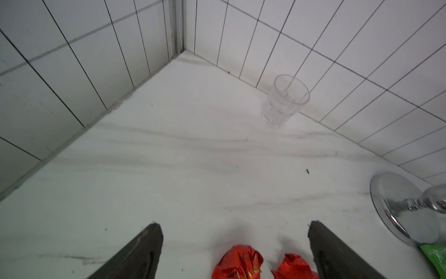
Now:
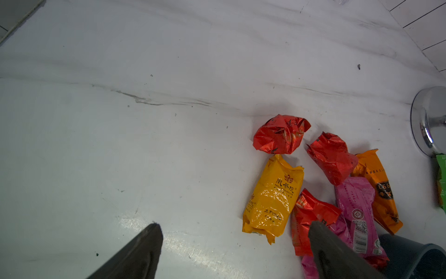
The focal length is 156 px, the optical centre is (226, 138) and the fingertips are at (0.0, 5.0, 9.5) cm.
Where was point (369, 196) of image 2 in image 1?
out of view
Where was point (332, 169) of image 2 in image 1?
out of view
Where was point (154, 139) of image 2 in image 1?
out of view
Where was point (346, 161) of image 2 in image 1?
out of view
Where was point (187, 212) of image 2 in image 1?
out of view
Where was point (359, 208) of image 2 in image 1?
out of view
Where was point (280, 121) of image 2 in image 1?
[234, 257]
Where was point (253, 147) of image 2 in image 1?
out of view
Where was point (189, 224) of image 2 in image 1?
out of view
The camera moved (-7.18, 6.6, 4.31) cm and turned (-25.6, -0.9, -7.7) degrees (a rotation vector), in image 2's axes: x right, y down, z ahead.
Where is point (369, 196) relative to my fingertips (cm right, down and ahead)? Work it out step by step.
Match in image 1: out of view, so can't triangulate
Depth by eye ~ 23.9 cm
Right of the camera ~ 22.0 cm
Down from the camera ~ 8.2 cm
From the fingertips = (right, down, depth) - fingertips = (22.0, 8.2, 23.9) - (0.0, 5.0, 9.5) = (22.0, 3.2, 14.4) cm
Between the fingers? no
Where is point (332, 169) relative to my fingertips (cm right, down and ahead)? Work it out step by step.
Match in image 1: out of view, so can't triangulate
Depth by eye ~ 23.4 cm
Right of the camera ~ 15.8 cm
Down from the camera ~ 4.3 cm
From the fingertips = (right, down, depth) - fingertips = (15.8, 4.3, 23.4) - (0.0, 5.0, 9.5) = (15.8, -0.7, 13.9) cm
Between the fingers? no
